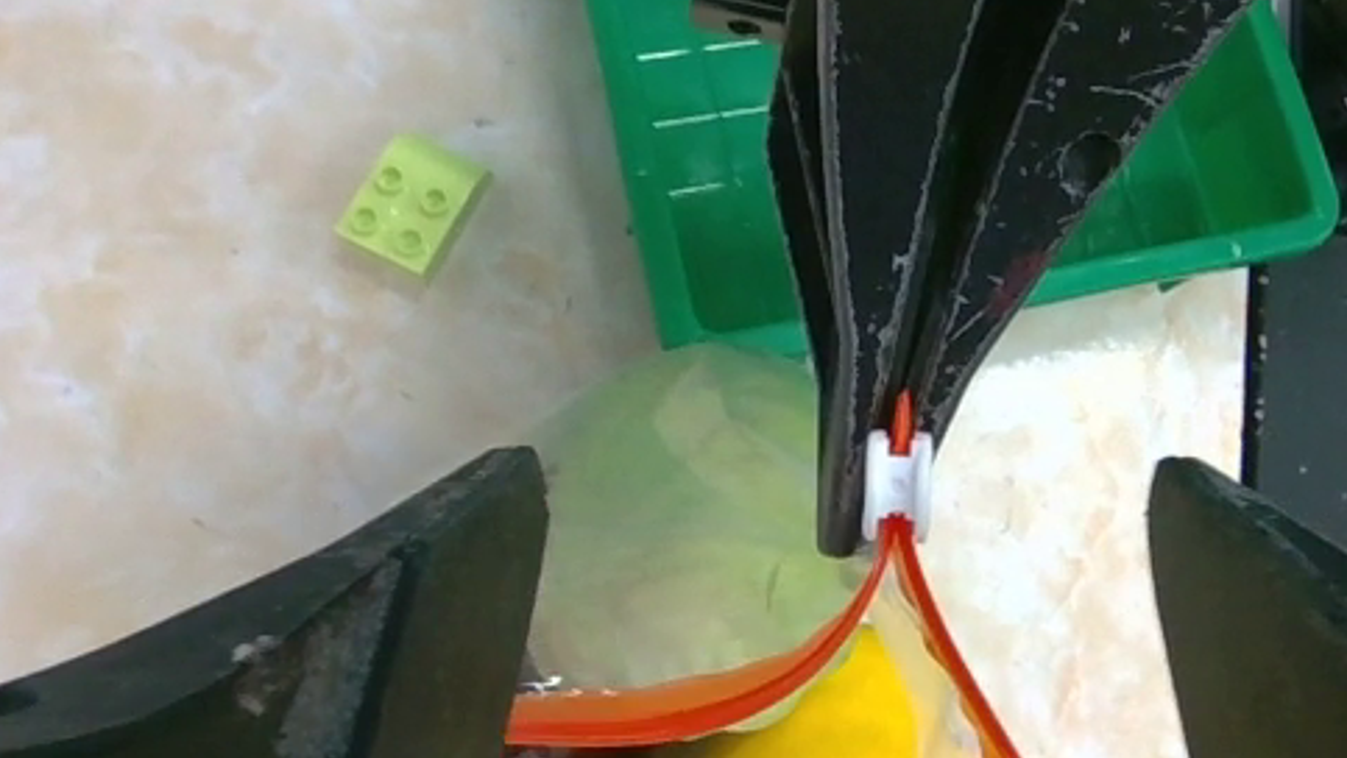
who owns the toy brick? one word Unknown
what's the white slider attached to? The red seal of the clear bag
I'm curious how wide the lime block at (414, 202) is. 1.3 inches
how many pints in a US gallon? There are 8 pints in a US gallon.
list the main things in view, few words Lime toy brick, green bin, clear zip bag with red seal, black gripper parts
